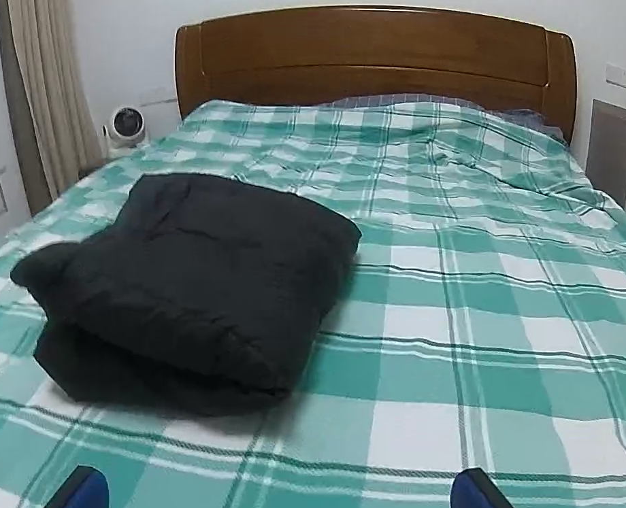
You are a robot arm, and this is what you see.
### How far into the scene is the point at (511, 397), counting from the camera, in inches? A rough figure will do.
14 in.

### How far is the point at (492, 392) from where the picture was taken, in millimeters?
371 mm or so.

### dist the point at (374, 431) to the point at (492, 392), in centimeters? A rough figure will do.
Looks like 13 cm.

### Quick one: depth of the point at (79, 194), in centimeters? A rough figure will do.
The depth is 108 cm.

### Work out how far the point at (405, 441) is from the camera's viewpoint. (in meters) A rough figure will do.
The point at (405, 441) sits about 0.32 m away.

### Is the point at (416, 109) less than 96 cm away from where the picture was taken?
No.

